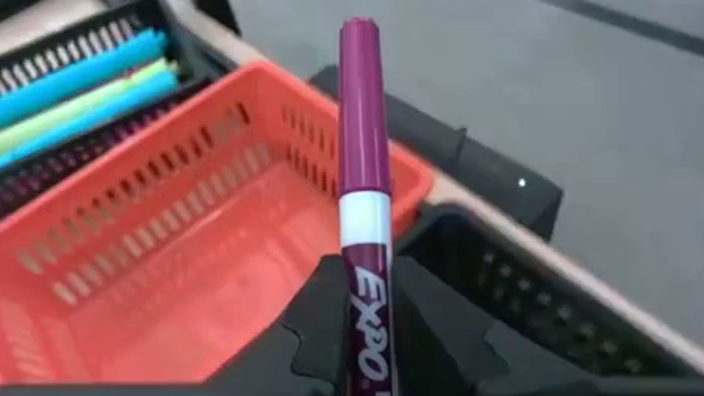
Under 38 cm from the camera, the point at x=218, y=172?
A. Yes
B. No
A. Yes
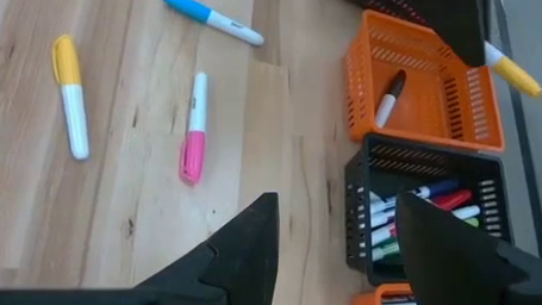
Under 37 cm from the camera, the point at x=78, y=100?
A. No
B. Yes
B. Yes
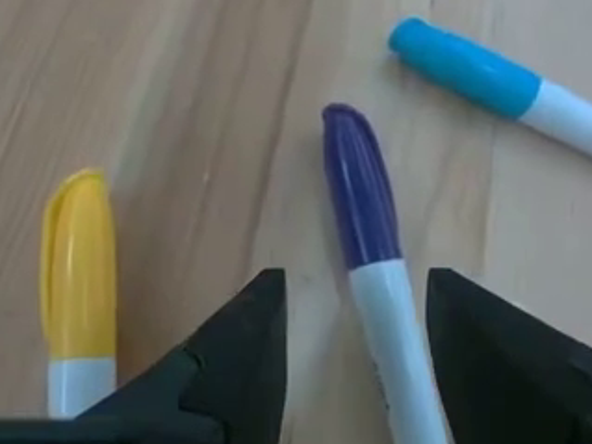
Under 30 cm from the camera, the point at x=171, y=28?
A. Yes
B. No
A. Yes
